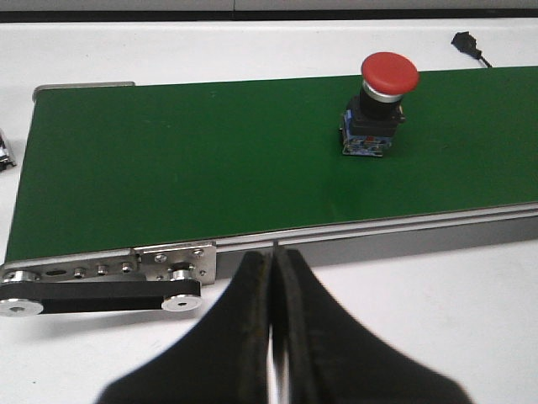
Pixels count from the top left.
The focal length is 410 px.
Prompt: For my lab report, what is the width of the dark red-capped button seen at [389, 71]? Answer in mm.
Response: 36

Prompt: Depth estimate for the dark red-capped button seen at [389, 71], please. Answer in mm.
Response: 271

